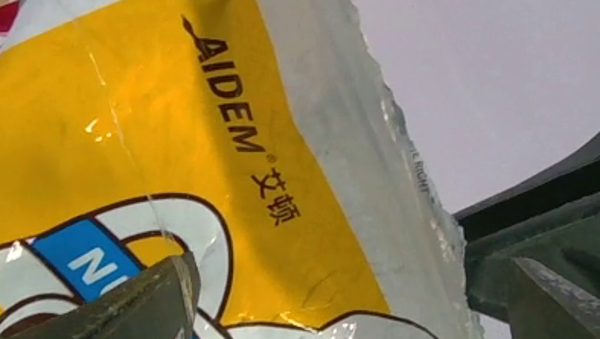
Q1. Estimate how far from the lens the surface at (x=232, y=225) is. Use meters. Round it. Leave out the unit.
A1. 0.18

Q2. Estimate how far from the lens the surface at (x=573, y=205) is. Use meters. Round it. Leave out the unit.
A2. 0.17

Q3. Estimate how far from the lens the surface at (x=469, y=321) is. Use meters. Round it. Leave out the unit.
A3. 0.18

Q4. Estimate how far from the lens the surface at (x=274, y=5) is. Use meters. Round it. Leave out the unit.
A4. 0.16

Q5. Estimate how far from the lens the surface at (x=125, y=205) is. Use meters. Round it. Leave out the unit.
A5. 0.17

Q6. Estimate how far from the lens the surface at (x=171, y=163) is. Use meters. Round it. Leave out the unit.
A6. 0.17

